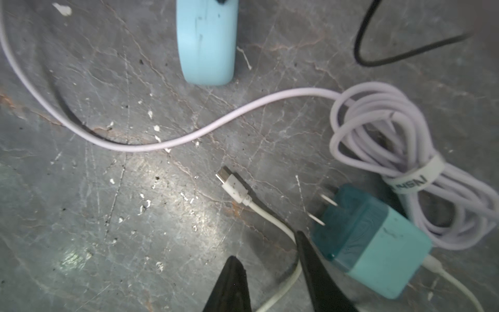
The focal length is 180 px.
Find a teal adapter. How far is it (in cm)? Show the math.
Location: (368, 239)
Edge pixels: (348, 275), (392, 208)
Size in the image = √((392 − 348)² + (275 − 208)²) = 80 px
Physical size ≈ 4.2 cm
Depth = focal length × physical size ÷ size in the image = 180 × 4.2 ÷ 80 = 9.4 cm
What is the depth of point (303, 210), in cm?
12.4
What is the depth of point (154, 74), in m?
0.10
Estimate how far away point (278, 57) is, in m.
0.12
